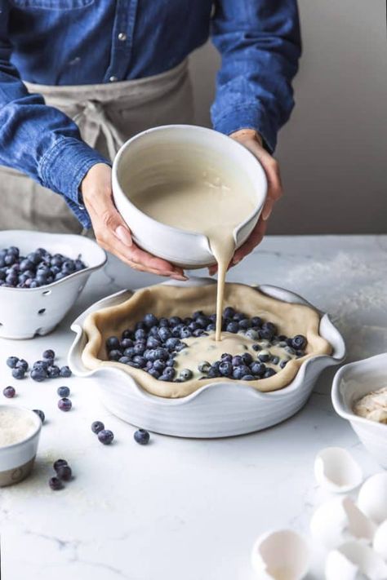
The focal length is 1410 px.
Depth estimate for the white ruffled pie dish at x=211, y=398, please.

51.9 in.

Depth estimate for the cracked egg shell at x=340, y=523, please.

47.2 in.

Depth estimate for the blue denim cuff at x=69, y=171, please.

58.4 in.

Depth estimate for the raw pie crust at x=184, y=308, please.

59.7 in.

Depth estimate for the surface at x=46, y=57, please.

65.6 in.

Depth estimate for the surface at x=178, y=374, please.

54.3 in.

